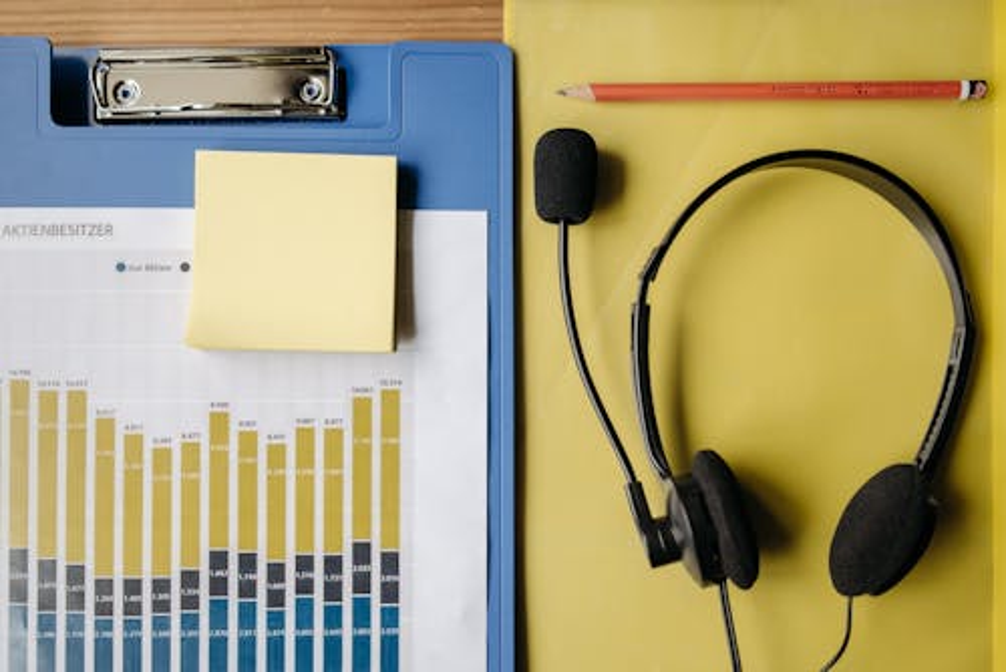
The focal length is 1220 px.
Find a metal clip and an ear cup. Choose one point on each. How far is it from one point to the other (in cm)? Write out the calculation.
Metal clip: pixel (218, 83), depth ≈ 48.3 cm
Ear cup: pixel (727, 518), depth ≈ 44.5 cm
Difference in the image plane ≈ 25.6 cm
Depth difference = 48.3 − 44.5 = 3.8 cm
Total distance = √(difference in the image plane² + depth difference²) = √(25.6² + 3.8²) = 25.9 cm
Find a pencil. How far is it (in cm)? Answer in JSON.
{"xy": [779, 91], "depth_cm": 48.6}
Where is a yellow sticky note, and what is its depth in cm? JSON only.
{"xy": [294, 252], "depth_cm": 47.6}
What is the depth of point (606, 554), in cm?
48.5
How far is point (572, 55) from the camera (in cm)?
49.2
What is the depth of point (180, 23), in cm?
49.4
